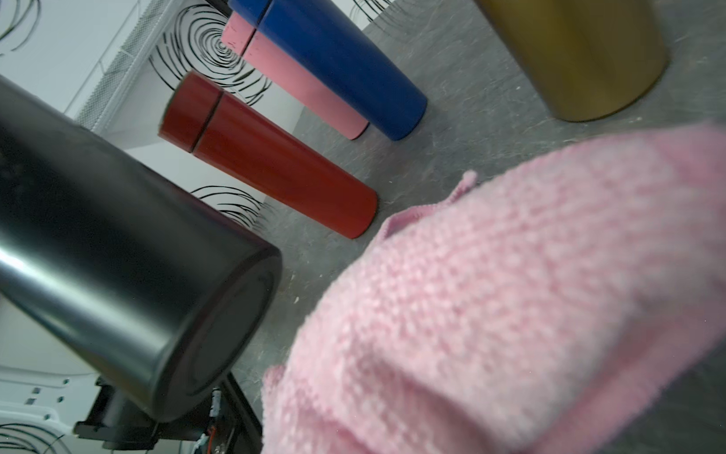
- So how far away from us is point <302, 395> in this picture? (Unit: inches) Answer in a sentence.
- That's 2.2 inches.
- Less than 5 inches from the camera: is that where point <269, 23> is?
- no
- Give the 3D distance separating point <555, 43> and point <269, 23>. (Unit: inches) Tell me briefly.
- ~9.1 inches
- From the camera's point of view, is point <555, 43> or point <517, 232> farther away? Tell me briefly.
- point <555, 43>
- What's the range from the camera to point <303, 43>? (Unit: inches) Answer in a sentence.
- I'd say 10.8 inches.
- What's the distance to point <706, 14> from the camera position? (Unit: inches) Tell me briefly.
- Roughly 6.7 inches.
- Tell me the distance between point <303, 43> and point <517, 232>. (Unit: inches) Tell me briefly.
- approx 11.4 inches
